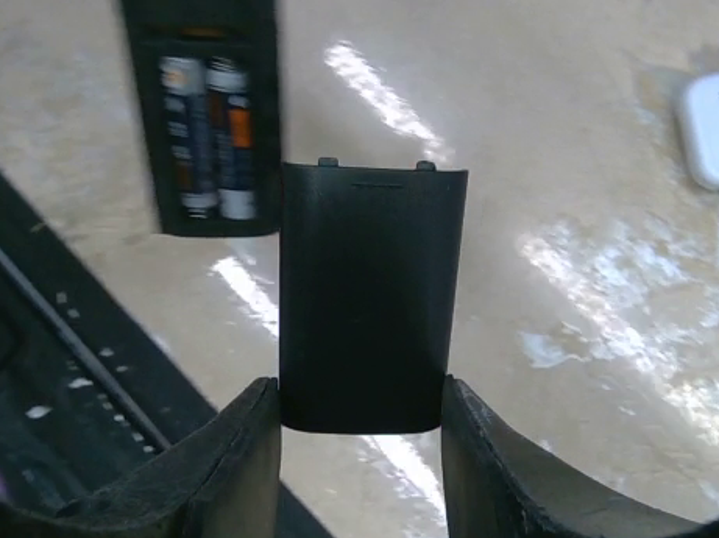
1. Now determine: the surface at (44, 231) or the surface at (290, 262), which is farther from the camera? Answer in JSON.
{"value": "surface at (44, 231)"}
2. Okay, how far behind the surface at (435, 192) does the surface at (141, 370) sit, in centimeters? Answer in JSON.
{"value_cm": 19.9}
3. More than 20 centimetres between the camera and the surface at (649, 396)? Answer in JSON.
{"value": true}
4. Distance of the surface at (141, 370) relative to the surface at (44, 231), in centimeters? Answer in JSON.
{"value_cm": 9.7}
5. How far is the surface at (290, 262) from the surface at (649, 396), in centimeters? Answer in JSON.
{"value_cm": 22.2}
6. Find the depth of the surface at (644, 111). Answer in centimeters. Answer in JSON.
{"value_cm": 29.2}
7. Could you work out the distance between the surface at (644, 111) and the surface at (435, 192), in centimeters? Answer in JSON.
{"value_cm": 21.1}
